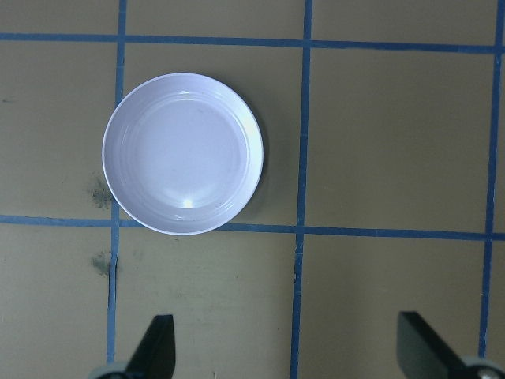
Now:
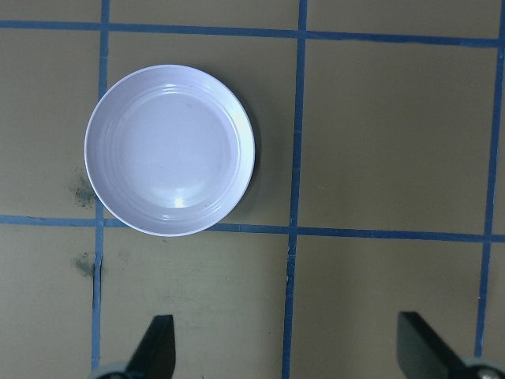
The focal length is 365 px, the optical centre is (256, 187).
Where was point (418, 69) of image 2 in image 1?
[418, 74]
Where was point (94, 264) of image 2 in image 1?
[110, 263]
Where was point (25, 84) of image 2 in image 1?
[46, 93]
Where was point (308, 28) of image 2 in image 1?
[313, 38]
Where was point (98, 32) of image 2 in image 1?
[115, 44]
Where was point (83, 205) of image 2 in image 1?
[100, 206]
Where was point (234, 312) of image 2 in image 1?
[244, 309]
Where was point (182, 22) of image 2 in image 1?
[194, 33]
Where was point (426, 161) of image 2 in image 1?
[427, 162]
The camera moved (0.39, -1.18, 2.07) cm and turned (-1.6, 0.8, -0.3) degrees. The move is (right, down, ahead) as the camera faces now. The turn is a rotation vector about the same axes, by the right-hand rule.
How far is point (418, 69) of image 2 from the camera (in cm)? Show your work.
Match in image 1: (418, 74)
Lens distortion: small
With the camera's turn undone = (418, 74) rotated by (1.6, -0.8, 0.3) degrees = (414, 64)
Disparity in y = 64 - 69 = -5 px, too small to triangulate
Depth by eye: about 44.0 cm
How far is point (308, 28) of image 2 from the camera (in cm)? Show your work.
Match in image 1: (313, 38)
Lens distortion: small
With the camera's turn undone = (313, 38) rotated by (1.6, -0.8, 0.3) degrees = (309, 27)
Disparity in x = 309 - 308 = 1 px, too small to triangulate
Depth by eye: about 43.9 cm
